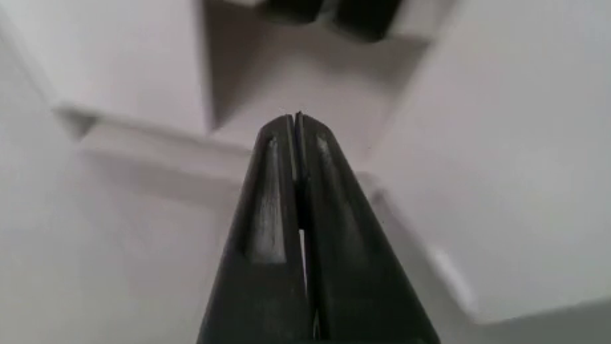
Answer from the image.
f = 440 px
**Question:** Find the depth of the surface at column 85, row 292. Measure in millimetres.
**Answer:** ~722 millimetres.

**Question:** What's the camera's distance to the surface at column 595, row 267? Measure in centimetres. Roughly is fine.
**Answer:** ~42 centimetres.

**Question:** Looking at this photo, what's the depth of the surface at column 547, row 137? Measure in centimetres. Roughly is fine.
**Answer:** ~40 centimetres.

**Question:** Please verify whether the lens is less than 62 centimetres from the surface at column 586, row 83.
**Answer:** Yes.

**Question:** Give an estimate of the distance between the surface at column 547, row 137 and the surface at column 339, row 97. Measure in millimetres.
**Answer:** ~399 millimetres.

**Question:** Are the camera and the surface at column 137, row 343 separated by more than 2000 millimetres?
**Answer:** No.

